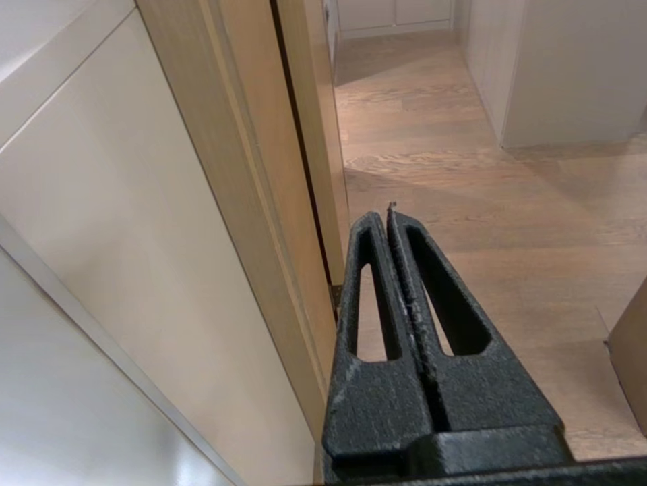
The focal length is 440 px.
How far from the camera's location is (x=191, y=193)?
356 millimetres

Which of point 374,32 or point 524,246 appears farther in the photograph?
point 374,32

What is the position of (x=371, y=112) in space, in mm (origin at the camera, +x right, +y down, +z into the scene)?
(205, -566, 1881)

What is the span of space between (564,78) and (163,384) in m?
1.52

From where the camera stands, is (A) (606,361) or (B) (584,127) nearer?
(A) (606,361)

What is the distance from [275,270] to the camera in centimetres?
46.1

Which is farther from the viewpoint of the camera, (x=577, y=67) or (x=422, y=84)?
(x=422, y=84)

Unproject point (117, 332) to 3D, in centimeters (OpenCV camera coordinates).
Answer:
(-12.6, 5.5, 26.6)

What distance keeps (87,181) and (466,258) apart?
3.894 feet

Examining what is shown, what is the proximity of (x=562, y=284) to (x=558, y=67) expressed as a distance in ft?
2.24

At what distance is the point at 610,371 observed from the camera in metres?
1.02

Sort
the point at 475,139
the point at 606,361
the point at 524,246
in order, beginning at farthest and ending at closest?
the point at 475,139 → the point at 524,246 → the point at 606,361

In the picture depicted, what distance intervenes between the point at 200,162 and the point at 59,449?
0.26 metres

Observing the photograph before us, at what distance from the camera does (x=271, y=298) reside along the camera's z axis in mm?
500

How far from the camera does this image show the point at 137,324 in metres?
0.28

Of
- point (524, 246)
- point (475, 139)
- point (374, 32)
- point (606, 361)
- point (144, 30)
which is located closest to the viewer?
point (144, 30)

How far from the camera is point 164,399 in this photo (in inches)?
12.63

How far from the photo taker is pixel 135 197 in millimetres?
281

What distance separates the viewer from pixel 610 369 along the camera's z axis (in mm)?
1026

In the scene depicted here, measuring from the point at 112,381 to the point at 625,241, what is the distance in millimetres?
1437

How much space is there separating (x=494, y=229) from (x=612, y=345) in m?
0.46

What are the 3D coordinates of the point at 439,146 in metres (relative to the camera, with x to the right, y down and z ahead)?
(0.445, -0.371, 1.669)

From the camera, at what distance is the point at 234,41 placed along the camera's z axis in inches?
12.15
